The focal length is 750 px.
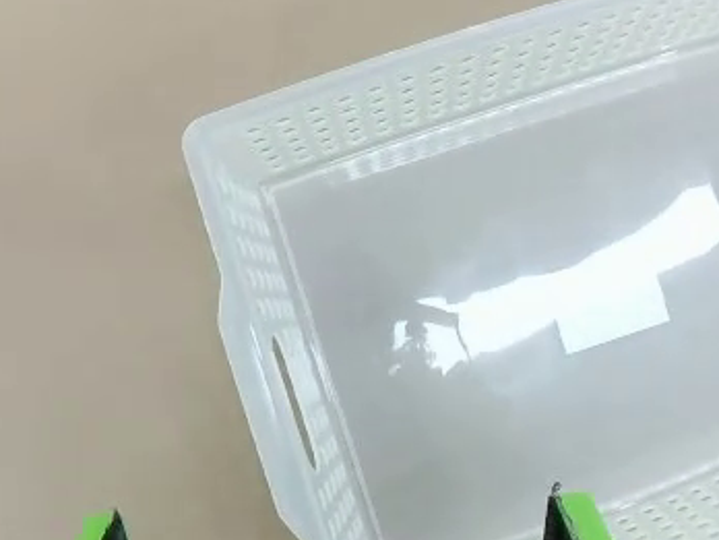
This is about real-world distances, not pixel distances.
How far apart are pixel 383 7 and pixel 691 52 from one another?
147 mm

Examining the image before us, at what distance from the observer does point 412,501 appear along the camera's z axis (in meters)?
0.317

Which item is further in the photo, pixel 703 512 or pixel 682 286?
pixel 682 286

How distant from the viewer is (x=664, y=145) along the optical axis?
1.052ft

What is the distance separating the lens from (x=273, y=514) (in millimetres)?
321

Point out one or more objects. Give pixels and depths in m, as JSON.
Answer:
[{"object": "basket", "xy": [273, 390], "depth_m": 0.254}]

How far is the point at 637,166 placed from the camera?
1.053 feet

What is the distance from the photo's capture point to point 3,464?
0.330 meters

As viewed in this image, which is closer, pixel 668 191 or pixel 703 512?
pixel 703 512

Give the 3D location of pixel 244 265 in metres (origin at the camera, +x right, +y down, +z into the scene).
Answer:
(-0.041, -0.002, 0.265)

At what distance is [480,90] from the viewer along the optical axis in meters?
0.302

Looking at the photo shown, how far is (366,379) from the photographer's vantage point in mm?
322

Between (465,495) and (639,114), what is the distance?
18.7 centimetres

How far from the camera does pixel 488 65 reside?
27.9 centimetres

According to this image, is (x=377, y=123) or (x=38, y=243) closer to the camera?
(x=377, y=123)

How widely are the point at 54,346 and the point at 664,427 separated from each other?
0.283m

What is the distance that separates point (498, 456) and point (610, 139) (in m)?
0.149

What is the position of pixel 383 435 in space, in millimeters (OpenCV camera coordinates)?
(11, 71, 319)
